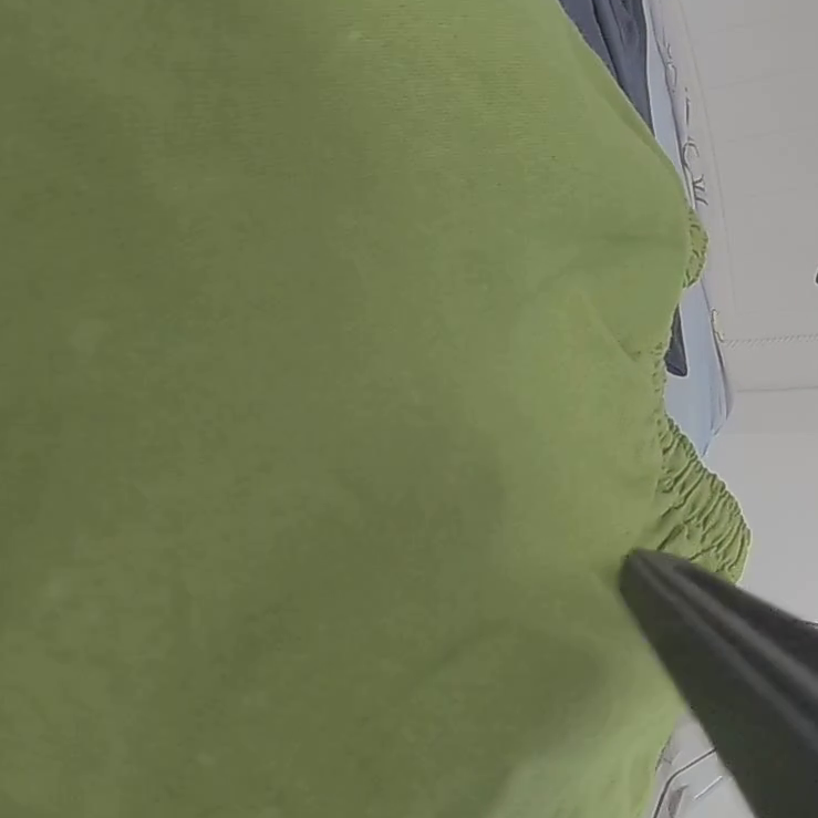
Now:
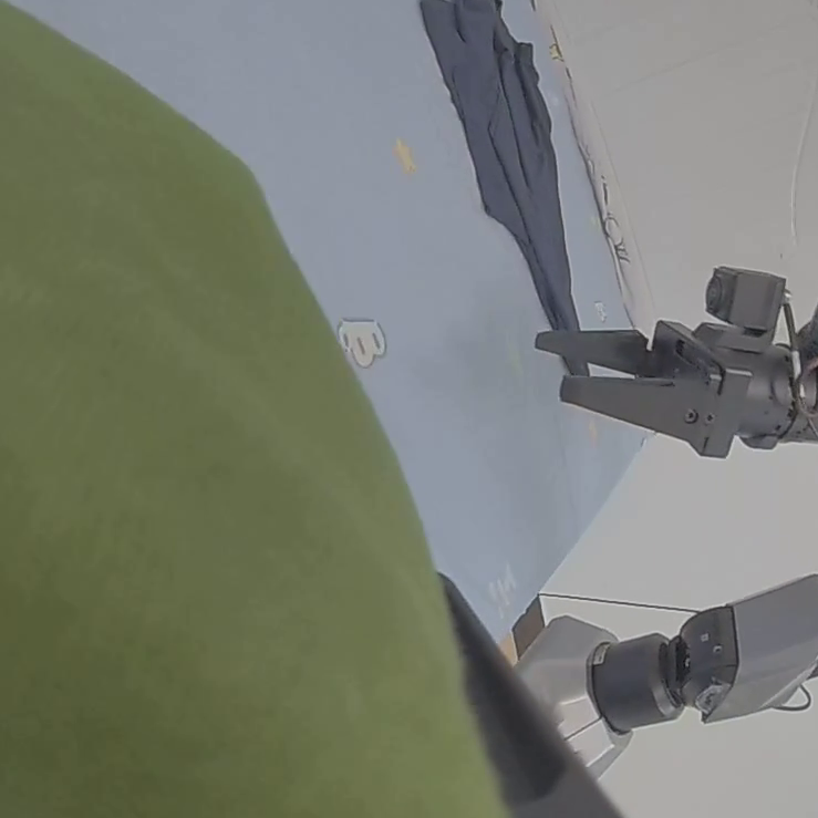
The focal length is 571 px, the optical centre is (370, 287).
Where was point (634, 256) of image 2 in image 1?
[713, 198]
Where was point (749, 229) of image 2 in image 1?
out of view
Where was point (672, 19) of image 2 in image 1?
out of view
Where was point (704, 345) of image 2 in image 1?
moved
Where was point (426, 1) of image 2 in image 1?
out of view
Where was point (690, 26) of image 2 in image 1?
out of view
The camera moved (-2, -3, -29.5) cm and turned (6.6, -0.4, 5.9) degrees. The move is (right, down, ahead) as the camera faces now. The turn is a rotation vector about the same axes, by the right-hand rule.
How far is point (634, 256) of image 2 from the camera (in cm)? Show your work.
In image 1: (713, 198)
Lens distortion: too large to triangulate
Depth ≈ 105.8 cm
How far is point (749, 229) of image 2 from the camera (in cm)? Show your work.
In image 1: out of view, so can't triangulate
Depth ≈ 92.5 cm
